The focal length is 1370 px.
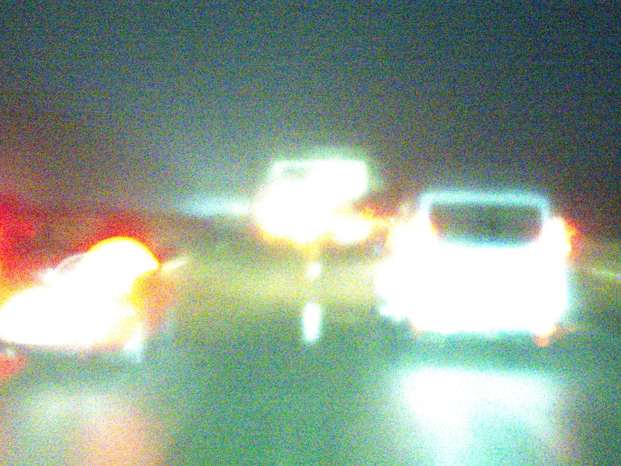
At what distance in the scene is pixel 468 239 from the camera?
13.4 m

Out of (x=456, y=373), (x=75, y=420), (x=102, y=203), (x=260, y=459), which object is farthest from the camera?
(x=456, y=373)

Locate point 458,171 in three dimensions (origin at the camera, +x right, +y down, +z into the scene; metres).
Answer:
(1.45, -0.60, 13.47)

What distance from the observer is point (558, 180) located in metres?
13.4

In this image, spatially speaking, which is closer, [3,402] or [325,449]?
[325,449]

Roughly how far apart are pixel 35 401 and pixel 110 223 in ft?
5.14

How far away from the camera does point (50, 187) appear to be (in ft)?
34.9

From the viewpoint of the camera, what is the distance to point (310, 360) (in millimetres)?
14385

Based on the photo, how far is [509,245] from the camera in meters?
13.2

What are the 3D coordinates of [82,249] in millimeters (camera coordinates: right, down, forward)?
(-1796, 130, 10800)

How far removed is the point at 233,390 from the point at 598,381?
3.66 m

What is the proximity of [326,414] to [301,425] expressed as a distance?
517mm

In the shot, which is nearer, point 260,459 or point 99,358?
point 260,459

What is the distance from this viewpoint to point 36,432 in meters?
10.6

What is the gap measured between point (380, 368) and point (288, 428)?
146 inches

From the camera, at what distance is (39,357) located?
10.6 m

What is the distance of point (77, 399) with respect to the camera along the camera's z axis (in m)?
10.9

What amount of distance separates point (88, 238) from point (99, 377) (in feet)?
3.58

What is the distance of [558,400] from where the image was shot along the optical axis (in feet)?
43.3

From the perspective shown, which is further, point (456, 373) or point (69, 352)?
point (456, 373)

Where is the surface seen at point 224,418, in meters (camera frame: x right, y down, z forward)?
(-0.63, 1.36, 10.15)

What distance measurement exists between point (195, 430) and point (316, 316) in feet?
36.9

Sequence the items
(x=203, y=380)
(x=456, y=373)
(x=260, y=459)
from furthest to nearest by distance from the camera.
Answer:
(x=456, y=373), (x=203, y=380), (x=260, y=459)
